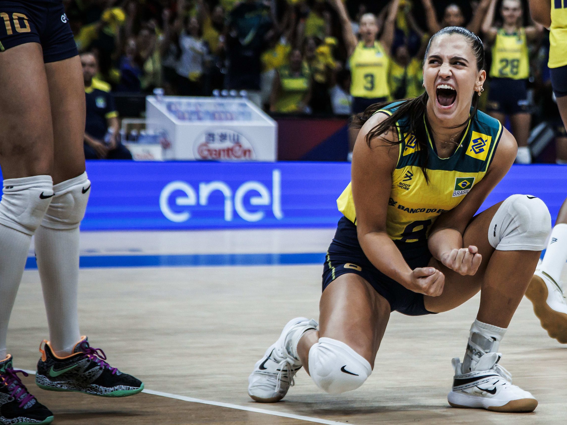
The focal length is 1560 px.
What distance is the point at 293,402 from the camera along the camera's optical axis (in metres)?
4.37

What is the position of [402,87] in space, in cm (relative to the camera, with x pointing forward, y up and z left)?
(1915, 154, -147)

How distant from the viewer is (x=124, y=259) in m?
10.2

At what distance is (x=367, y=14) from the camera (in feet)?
57.7

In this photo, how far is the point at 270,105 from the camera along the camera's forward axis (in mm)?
19173

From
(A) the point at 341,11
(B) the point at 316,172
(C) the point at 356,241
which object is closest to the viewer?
(C) the point at 356,241

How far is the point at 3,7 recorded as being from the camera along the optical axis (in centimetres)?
404

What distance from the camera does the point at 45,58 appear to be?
4.30m

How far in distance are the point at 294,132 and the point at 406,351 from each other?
38.0 feet

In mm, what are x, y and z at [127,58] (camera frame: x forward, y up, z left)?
(17538, 1735, 1756)

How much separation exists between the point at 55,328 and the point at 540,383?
4.81 feet

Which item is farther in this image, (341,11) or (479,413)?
(341,11)

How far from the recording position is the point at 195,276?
349 inches

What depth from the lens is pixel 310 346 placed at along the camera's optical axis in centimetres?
421

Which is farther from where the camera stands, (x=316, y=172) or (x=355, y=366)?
(x=316, y=172)

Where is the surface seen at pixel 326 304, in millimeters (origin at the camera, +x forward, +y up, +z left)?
(4386, -259, -122)

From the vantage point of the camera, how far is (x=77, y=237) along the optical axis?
451 centimetres

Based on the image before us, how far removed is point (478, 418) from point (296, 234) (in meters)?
9.48

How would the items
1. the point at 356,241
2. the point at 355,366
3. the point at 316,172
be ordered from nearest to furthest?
the point at 355,366
the point at 356,241
the point at 316,172

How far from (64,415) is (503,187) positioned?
1147 centimetres

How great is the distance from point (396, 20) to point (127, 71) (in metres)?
4.56

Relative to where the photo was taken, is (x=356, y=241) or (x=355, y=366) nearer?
(x=355, y=366)

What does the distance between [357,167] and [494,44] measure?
13.6 meters
